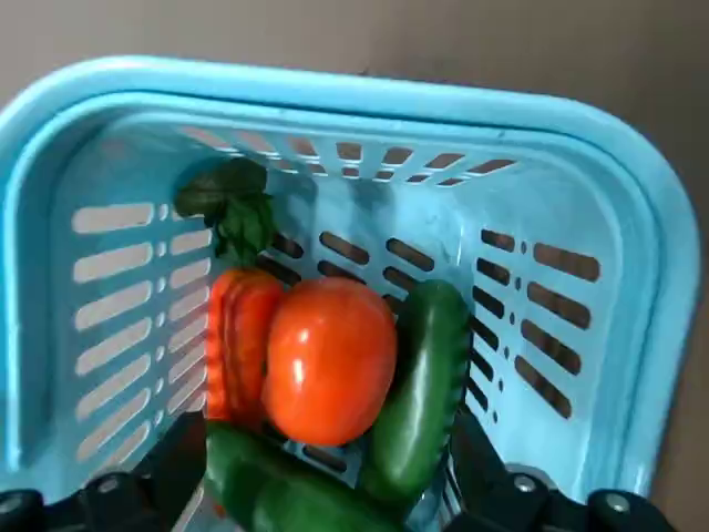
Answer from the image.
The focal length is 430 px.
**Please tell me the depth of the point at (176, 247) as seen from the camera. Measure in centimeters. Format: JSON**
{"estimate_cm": 20.8}

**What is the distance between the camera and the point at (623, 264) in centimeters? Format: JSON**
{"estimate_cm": 12.8}

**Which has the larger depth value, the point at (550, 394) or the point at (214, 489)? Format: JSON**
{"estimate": "point at (214, 489)"}

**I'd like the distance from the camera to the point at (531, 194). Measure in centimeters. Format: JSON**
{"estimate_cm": 17.3}

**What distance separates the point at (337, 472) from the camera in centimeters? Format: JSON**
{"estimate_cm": 28.1}

